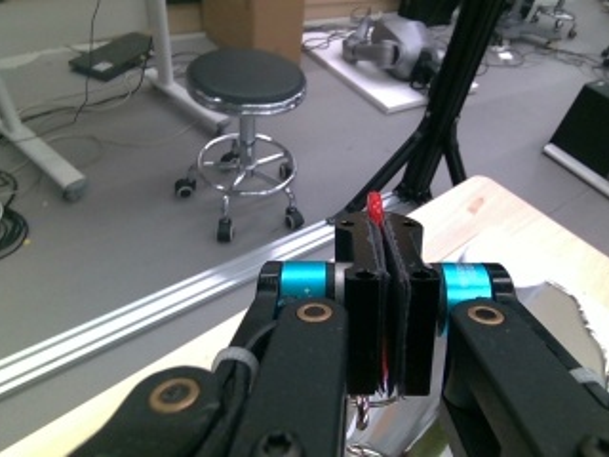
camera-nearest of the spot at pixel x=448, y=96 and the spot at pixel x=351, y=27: the spot at pixel x=448, y=96
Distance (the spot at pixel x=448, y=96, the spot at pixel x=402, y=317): 4.2 ft
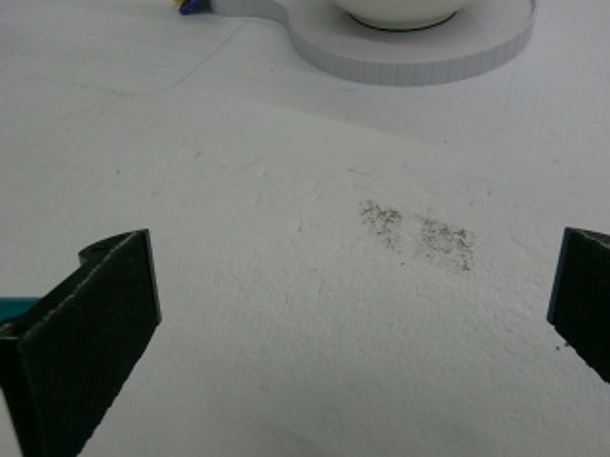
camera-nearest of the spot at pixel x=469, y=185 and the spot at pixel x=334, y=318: the spot at pixel x=334, y=318
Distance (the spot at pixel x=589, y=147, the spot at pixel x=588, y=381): 0.4 ft
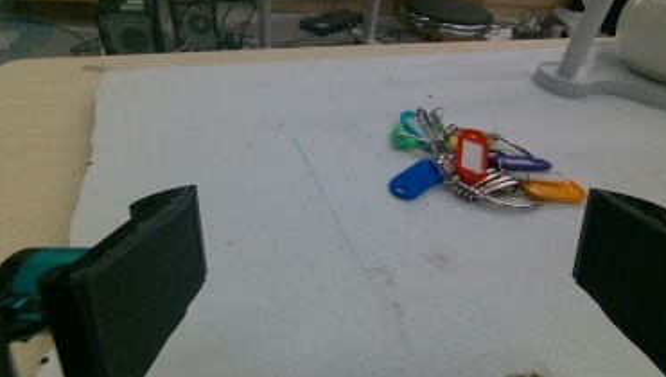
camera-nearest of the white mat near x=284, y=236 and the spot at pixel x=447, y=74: the white mat near x=284, y=236
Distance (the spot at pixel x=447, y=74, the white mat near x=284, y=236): 0.9 ft
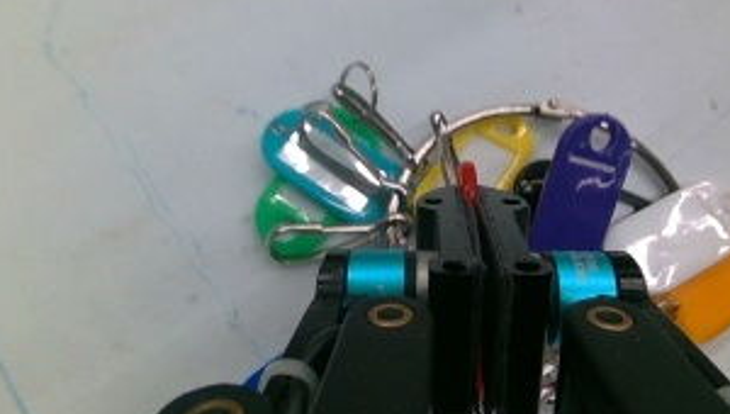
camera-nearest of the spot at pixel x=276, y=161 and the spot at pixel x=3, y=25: the spot at pixel x=276, y=161
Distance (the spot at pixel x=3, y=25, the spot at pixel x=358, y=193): 0.4 ft
